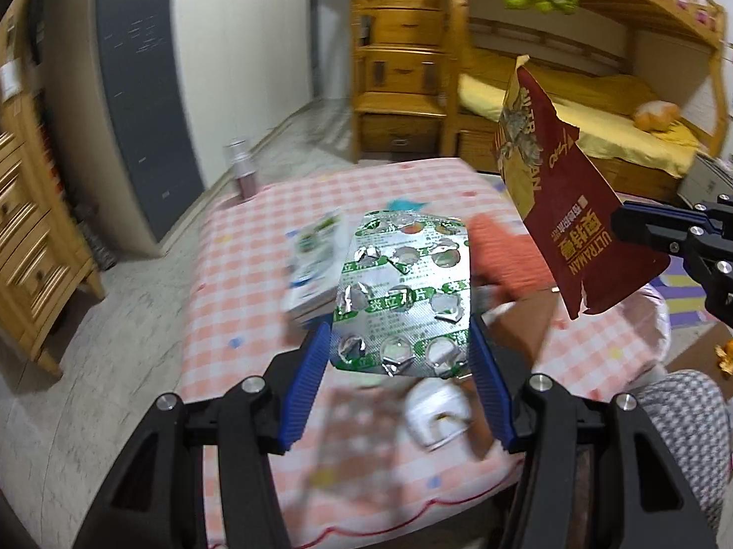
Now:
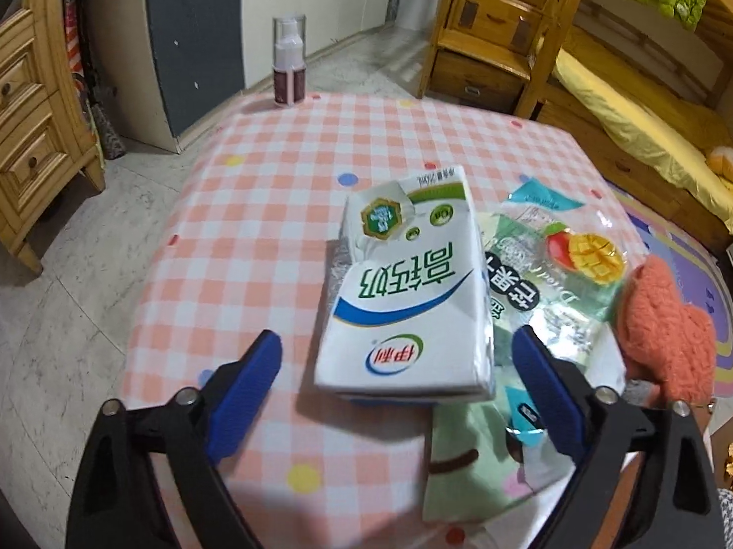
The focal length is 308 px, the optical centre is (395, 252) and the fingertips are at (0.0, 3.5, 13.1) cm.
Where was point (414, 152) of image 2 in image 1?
[331, 208]
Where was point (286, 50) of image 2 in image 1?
[237, 164]
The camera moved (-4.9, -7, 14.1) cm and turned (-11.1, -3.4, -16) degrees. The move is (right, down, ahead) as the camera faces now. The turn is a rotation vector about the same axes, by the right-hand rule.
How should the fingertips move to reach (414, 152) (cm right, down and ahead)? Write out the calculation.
Same point in image 1: (331, 208)
Lens distortion: too large to triangulate
Depth by eye ≈ 25.5 cm
Right of the camera ≈ 1.6 cm
Down from the camera ≈ -8.6 cm
From the fingertips = (right, down, depth) − fingertips = (1.6, -8.6, 25.5) − (0.0, 3.5, 13.1) = (1.6, -12.1, 12.4) cm
Between the fingers? no
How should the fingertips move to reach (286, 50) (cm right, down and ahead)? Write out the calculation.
Same point in image 1: (237, 164)
Lens distortion: too large to triangulate
Depth by eye ≈ 22.8 cm
Right of the camera ≈ -10.2 cm
Down from the camera ≈ -18.9 cm
From the fingertips = (right, down, depth) − fingertips = (-10.2, -18.9, 22.8) − (0.0, 3.5, 13.1) = (-10.2, -22.4, 9.7) cm
Between the fingers? no
